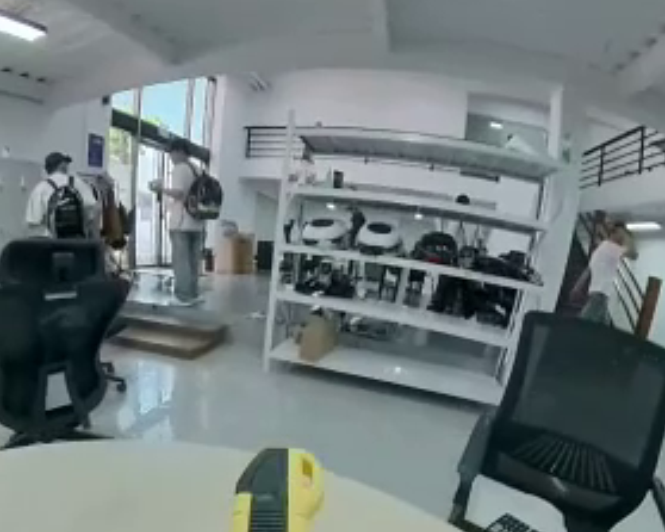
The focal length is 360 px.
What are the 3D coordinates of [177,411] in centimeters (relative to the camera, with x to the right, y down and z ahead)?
(-96.6, 87.4, 197.3)

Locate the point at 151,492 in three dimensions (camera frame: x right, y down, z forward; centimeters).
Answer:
(-22.0, 26.8, 34.0)

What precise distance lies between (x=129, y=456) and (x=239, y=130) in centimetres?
641.1

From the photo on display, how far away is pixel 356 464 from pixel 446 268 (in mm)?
1470

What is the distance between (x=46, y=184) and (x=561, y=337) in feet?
10.961

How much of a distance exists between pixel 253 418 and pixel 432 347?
6.972 feet

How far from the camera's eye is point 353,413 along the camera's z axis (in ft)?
7.608

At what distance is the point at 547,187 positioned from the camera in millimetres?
2842

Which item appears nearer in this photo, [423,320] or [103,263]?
[103,263]

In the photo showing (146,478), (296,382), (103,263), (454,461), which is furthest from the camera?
(296,382)

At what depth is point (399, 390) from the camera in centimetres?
280.1

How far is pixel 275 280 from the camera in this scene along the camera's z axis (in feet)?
9.113

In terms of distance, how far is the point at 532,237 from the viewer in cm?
293.3

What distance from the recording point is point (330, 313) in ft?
9.611

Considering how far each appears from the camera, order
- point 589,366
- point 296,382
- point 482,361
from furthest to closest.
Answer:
point 482,361 > point 296,382 > point 589,366

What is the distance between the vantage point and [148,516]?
0.304m

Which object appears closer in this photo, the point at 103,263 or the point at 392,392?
the point at 103,263

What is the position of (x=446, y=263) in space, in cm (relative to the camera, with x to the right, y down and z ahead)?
(81.8, -3.8, 266.6)

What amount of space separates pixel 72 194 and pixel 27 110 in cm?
219.1

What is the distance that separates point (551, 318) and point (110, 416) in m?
2.248

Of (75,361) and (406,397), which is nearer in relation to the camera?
(75,361)

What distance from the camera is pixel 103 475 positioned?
346mm

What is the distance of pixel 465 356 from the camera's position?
3.464m
